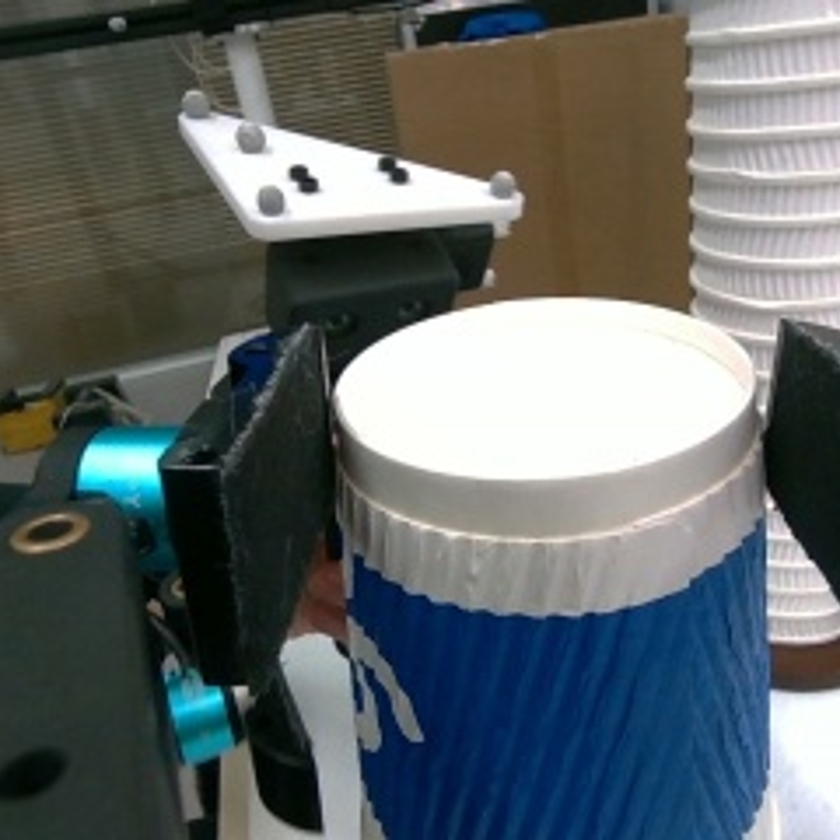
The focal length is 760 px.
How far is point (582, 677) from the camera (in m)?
0.084
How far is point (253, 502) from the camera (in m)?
0.075
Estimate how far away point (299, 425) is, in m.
0.091
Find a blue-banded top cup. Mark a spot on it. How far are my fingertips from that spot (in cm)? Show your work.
Where the fingertips would meet: at (551, 463), depth ≈ 11.2 cm
Blue-banded top cup: at (547, 418), depth ≈ 9.1 cm
Ahead = object depth - fingertip depth = 9.1 - 11.2 = -2.1 cm
Right of the fingertips ≈ -0.2 cm
Down from the fingertips ≈ -0.7 cm
Distance = √(ahead² + right² + down²) = √((-2.1)² + (-0.2)² + (-0.7)²) = 2.2 cm
